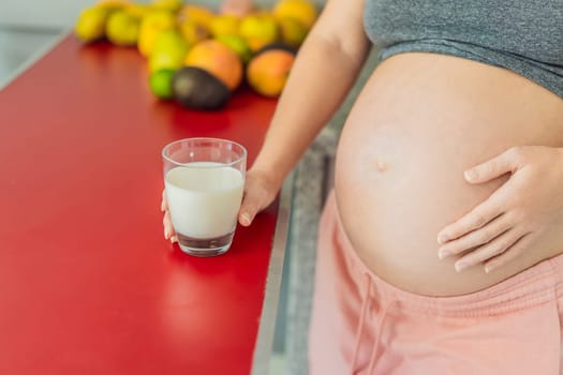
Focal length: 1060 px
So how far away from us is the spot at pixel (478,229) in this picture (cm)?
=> Estimated at 113.4 centimeters.
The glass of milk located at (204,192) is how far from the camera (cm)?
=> That's 108.6 centimeters.
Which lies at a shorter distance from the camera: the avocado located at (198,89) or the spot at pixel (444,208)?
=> I'd say the spot at pixel (444,208).
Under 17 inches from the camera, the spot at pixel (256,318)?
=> No.
